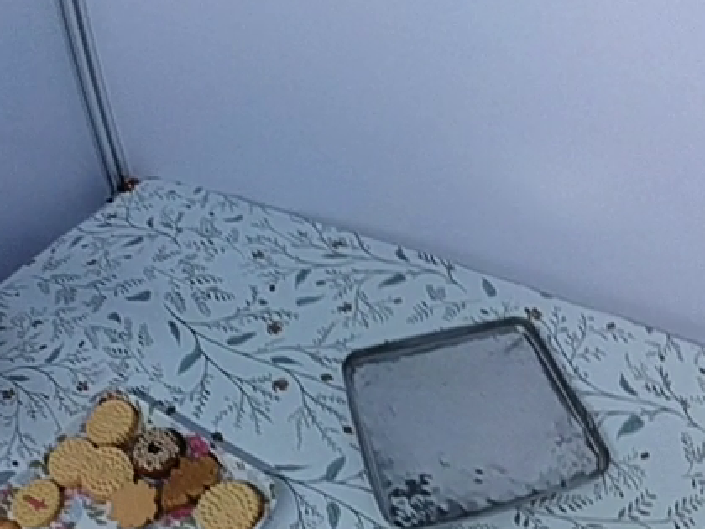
The estimated distance from the surface at [230, 481] to the surface at [267, 455] is 0.042 m.
Between the surface at [120, 91] and the surface at [267, 455], the one that lies farther from the camera is the surface at [120, 91].
Relative to the camera, the surface at [665, 29] sits at a depth of 0.381 m.
The camera's distance to the surface at [116, 17] is greater than its distance to the surface at [230, 481] by 0.283 m.
In this image, the depth of the surface at [192, 7] is roughly 0.618 m.
Relative to the camera, the surface at [442, 509] sits at a depth of 0.384 m.
